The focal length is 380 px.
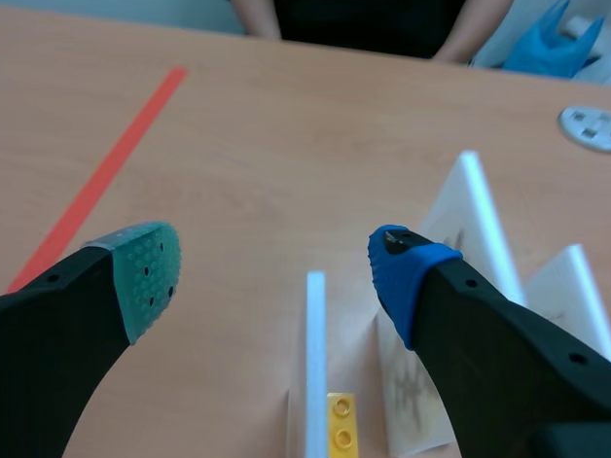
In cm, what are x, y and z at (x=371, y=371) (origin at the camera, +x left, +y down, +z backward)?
(-4.2, 9.2, -24.3)

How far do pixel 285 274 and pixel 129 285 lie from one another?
0.180 m

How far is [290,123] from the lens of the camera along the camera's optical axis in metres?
0.392

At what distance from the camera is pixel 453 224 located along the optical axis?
0.479ft

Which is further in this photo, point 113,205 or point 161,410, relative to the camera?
point 113,205

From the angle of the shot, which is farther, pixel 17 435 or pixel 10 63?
pixel 10 63

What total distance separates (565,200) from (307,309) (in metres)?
0.338

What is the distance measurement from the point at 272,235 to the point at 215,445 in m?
0.151

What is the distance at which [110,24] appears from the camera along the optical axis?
19.68 inches

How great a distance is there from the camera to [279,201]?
32.7 centimetres

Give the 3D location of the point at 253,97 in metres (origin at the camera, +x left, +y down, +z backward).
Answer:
(0.057, -0.144, -0.416)

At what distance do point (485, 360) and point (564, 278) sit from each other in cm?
13.5

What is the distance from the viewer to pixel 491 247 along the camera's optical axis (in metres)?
0.117

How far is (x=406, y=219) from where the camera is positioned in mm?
322

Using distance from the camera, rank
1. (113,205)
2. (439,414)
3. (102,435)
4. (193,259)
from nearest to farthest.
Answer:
(439,414)
(102,435)
(193,259)
(113,205)

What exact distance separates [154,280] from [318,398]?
0.203 feet

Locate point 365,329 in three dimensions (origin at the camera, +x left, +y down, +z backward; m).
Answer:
(-0.041, 0.069, -0.261)

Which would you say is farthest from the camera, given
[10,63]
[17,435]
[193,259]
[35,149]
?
[10,63]

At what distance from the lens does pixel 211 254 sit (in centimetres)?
29.2

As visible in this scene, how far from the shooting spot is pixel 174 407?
0.740 ft

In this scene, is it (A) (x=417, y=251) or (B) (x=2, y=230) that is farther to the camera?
(B) (x=2, y=230)

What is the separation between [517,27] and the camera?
1.505 m

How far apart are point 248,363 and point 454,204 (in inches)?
6.52
